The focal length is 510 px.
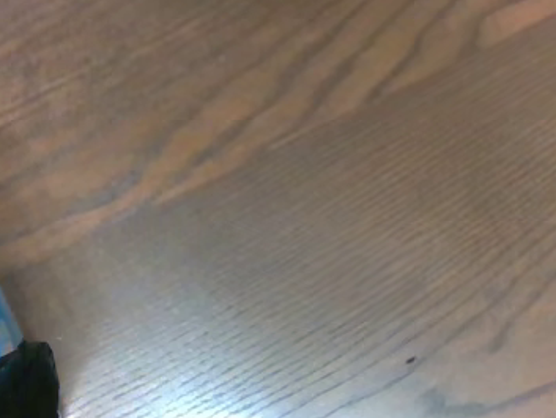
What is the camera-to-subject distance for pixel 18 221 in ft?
0.993

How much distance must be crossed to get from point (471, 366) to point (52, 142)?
0.955 ft

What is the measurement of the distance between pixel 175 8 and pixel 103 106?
0.071 metres

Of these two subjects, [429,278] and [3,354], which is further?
[429,278]

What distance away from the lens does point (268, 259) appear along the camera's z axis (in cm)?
31.2

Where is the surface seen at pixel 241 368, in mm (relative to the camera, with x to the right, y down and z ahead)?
(-21, 97, 315)

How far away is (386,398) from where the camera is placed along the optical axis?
0.321 meters

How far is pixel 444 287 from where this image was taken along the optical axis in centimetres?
31.9

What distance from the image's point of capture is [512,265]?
0.321 metres

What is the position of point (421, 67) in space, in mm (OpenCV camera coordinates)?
(89, -88, 310)

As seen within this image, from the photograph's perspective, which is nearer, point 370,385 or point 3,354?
point 3,354

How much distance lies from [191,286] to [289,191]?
0.081 m

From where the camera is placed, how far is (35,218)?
0.303 meters

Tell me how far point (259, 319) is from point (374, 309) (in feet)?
0.235

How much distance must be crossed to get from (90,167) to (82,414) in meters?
0.146

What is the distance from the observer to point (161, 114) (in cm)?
30.4

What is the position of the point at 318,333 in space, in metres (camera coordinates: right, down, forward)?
(0.026, 0.077, 0.316)

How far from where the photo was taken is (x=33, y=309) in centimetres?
30.6

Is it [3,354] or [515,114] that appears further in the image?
[515,114]

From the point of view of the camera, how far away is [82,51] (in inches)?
11.78

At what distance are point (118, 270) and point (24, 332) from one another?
0.065 m
